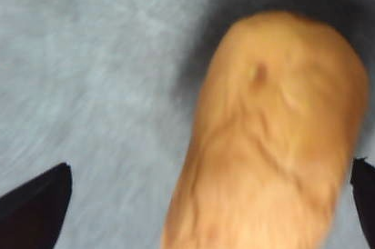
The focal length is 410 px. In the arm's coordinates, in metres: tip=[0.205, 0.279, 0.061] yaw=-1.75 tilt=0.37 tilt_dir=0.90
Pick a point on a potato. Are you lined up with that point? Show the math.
Potato: at (272, 151)
Going straight down, the gripper lands at: (214, 175)
Error right in the picture ≈ 0.018 m
Error up in the picture ≈ 0.013 m
Picture right, in the arm's axes = (cos(yaw), sin(yaw)) = (cos(-1.75), sin(-1.75)) = (-0.178, -0.984)
Picture up, in the arm's axes = (-sin(yaw), cos(yaw)) = (0.984, -0.178)
Move = error right * picture right + error up * picture up = 0.018 * (-0.178, -0.984) + 0.013 * (0.984, -0.178) = (0.010, -0.020) m
Goal = tip + move = (0.205, 0.279) + (0.010, -0.020) = (0.215, 0.259) m
Length of the move = sqrt(0.010^2 + (-0.020)^2) = 0.022 m
Lined up (within 0.02 m)? 0.022 >= 0.02, so no
